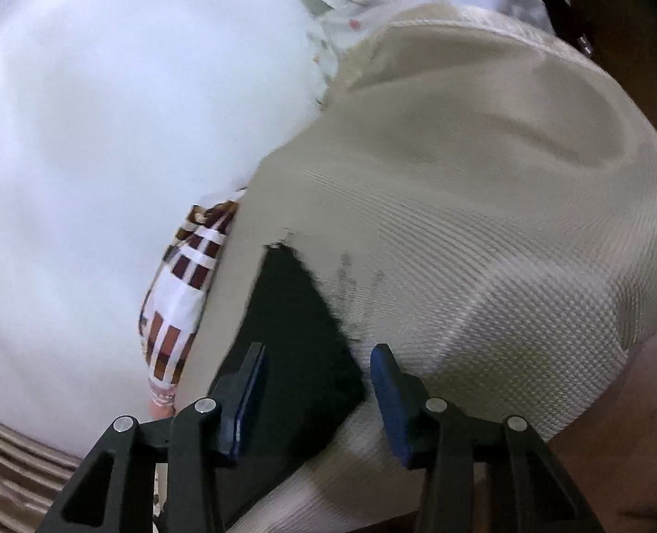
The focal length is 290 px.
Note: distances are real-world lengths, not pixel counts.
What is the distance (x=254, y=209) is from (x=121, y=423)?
416 millimetres

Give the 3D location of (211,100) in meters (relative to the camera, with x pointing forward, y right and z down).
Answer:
(0.590, -0.290, -0.426)

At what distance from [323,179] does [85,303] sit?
0.873 meters

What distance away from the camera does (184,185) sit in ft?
2.140

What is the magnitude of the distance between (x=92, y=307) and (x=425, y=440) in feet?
3.197

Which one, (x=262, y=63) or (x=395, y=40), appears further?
(x=262, y=63)

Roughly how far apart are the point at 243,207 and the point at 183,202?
23.9cm

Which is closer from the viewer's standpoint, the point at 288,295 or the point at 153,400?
the point at 288,295

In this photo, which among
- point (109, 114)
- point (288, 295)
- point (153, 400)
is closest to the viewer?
point (288, 295)

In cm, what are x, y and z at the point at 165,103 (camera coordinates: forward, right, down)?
(55.0, -40.7, -42.2)

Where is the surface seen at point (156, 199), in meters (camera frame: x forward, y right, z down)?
(0.638, -0.450, -0.181)

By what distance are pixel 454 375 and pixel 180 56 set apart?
0.830 meters

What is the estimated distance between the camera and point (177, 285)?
58.5cm

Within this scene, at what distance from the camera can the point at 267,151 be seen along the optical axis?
2.270ft

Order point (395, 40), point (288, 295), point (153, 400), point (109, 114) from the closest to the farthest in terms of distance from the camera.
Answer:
point (288, 295)
point (395, 40)
point (109, 114)
point (153, 400)

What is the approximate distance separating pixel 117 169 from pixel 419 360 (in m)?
0.801

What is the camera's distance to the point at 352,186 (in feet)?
0.686

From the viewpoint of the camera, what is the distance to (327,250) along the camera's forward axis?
0.206 metres

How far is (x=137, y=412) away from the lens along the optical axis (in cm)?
86.3

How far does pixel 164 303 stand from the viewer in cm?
59.4

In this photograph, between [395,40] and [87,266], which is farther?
[87,266]

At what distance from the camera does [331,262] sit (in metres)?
0.196

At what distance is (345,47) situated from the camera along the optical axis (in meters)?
0.470
